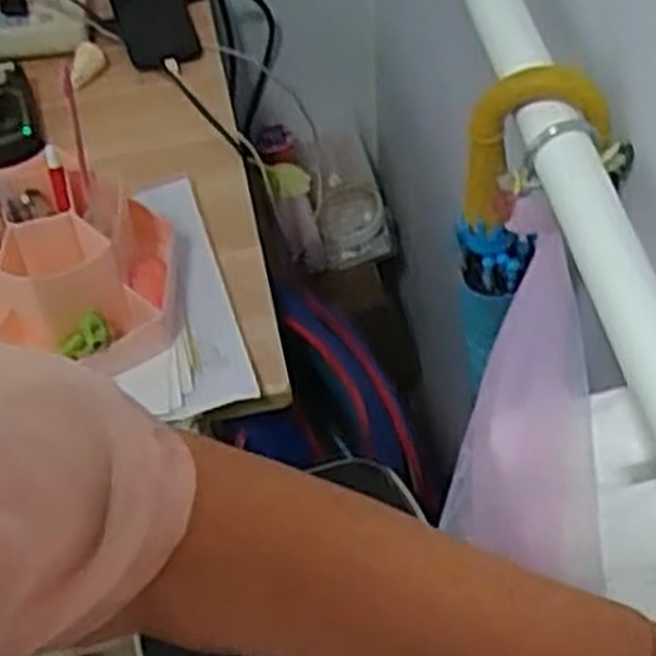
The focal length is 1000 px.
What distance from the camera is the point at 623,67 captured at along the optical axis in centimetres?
127.9

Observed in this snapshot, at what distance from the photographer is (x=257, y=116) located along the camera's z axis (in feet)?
4.432

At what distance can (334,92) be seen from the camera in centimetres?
165.2

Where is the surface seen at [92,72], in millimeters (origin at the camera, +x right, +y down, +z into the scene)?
(-241, -257, 1064)

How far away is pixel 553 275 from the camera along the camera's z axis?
22.90 inches

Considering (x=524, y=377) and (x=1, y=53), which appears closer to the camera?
(x=524, y=377)

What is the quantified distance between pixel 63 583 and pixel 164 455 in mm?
60

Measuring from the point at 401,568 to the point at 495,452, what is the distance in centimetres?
19.5

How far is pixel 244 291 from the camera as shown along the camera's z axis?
2.900 feet

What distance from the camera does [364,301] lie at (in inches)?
50.26

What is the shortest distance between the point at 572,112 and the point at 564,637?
0.307 m

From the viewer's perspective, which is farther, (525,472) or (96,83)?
(96,83)

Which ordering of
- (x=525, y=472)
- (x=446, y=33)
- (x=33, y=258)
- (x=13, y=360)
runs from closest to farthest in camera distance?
(x=13, y=360) < (x=525, y=472) < (x=33, y=258) < (x=446, y=33)

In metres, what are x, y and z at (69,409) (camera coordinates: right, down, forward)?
(-0.091, 0.029, 0.350)

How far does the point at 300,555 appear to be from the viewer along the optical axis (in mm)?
355

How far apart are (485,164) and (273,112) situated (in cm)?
77.6

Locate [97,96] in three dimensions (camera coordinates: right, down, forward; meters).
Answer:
(-0.235, -0.233, 1.060)

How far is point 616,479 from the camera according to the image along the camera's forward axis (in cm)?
52.4

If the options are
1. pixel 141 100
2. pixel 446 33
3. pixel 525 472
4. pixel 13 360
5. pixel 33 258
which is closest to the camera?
pixel 13 360

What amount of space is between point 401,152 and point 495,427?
121.1 cm

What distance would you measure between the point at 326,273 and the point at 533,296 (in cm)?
72.2

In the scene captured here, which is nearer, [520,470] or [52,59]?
[520,470]

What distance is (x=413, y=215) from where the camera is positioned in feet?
5.954
